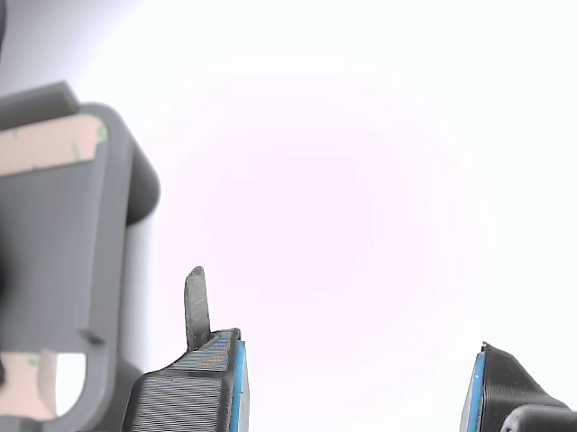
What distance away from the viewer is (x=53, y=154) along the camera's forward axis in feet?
0.96

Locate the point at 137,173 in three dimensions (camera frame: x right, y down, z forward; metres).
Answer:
(-0.085, -0.030, 0.317)

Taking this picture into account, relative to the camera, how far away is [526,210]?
11.62 inches

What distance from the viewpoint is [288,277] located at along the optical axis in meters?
0.30

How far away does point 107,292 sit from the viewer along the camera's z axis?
9.95 inches

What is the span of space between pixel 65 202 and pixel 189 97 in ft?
0.37

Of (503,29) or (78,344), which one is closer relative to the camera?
(78,344)

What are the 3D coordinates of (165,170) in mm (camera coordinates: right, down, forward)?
(-74, -34, 340)

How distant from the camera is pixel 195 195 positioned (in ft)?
1.08

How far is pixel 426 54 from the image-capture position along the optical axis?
350 millimetres

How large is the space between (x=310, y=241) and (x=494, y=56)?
0.529ft

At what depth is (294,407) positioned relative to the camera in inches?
10.64

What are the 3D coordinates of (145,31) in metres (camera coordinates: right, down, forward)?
(-0.105, -0.137, 0.395)

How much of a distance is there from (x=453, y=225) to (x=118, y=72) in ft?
0.77

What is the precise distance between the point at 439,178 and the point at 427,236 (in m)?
0.03

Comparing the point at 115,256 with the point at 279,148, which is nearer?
the point at 115,256

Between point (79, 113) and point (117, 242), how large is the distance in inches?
3.29

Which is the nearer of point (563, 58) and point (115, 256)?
point (115, 256)

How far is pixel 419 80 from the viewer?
34.3cm

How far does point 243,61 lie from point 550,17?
0.20m

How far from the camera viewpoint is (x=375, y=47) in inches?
14.08
